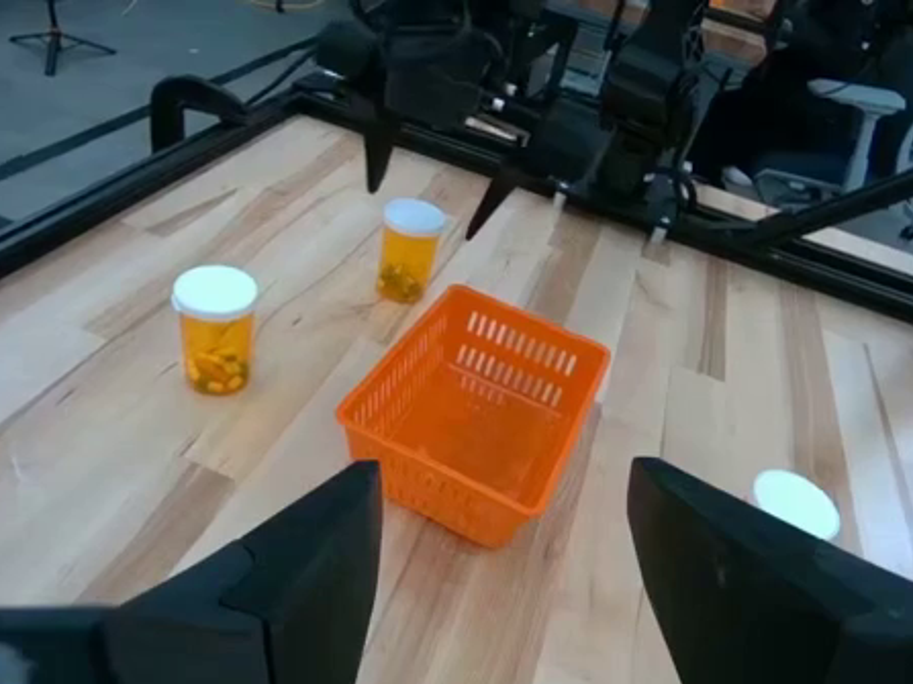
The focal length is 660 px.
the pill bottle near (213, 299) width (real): 1.5 inches
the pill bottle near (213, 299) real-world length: 2.9 inches
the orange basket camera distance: 17.0 inches
